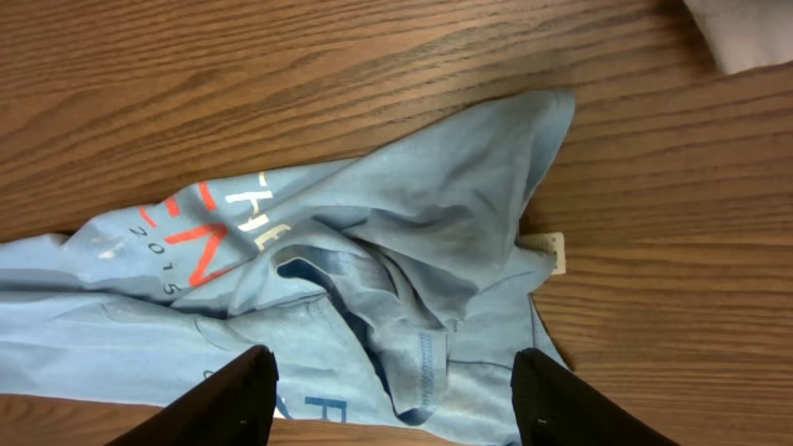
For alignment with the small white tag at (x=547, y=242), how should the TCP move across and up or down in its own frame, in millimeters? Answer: Go 88 millimeters to the right and 35 millimeters down.
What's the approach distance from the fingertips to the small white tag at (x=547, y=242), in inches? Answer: Around 5.3 inches to go.
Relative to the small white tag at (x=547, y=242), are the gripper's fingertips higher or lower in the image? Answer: The gripper's fingertips are lower in the image.
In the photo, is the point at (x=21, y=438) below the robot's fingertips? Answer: Yes.
